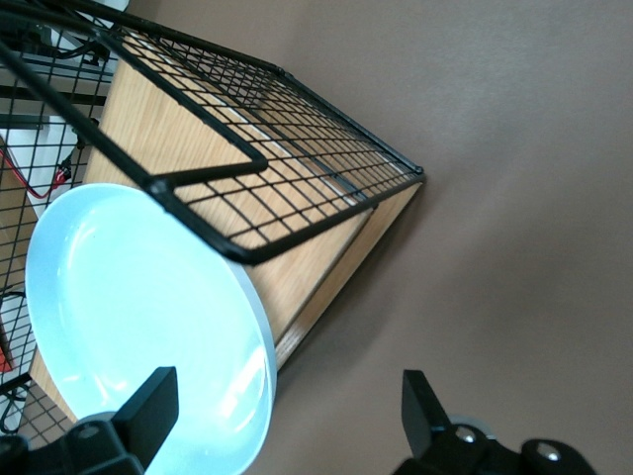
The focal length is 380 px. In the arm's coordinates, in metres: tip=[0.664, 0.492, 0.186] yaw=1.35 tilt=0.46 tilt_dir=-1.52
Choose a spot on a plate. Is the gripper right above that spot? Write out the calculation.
Plate: at (138, 308)
Going straight down, the gripper lands at: (398, 260)
Offset right in the image: about -0.116 m
Offset up in the image: about 0.005 m (measured parallel to the ground, though from here the point appears below the landing spot)
Image right, in the arm's axes = (cos(yaw), sin(yaw)) = (cos(1.35), sin(1.35)) = (0.219, 0.976)
Image up, in the arm's axes = (-sin(yaw), cos(yaw)) = (-0.976, 0.219)
Move = offset right * image right + offset up * image up = -0.116 * (0.219, 0.976) + 0.005 * (-0.976, 0.219) = (-0.030, -0.112) m
New position = tip + move = (0.664, 0.492) + (-0.030, -0.112) = (0.634, 0.380) m
Distance to move = sqrt((-0.030)^2 + (-0.112)^2) = 0.116 m
Lined up (within 0.02 m)? 0.116 >= 0.02, so no
